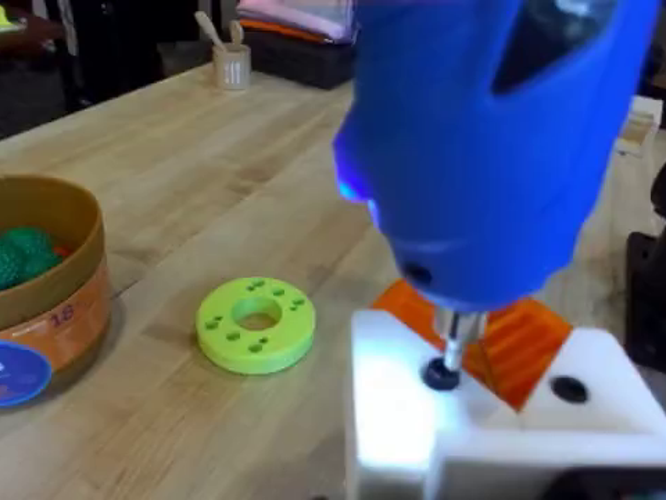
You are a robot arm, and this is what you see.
Is point (305,139) or the bucket located at (24,334) the nearer one? Reply in plain English.
The bucket located at (24,334) is the nearer one.
which one is more distant point (344,84) or point (432,27)
Reply in plain English.
Looks like point (344,84).
How far apart, point to point, are point (310,254) and the bucket located at (24,334)? Reply in plain English.
Around 25.4 cm.
